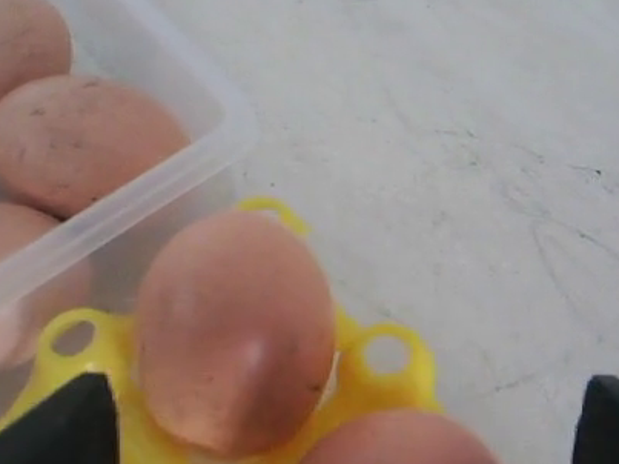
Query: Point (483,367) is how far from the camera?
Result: 20 centimeters
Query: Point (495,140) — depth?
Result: 25 centimeters
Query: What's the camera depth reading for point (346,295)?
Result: 22 centimeters
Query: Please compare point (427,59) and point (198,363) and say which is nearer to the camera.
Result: point (198,363)
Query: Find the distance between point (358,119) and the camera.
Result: 25 centimeters
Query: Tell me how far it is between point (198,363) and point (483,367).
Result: 9 centimeters
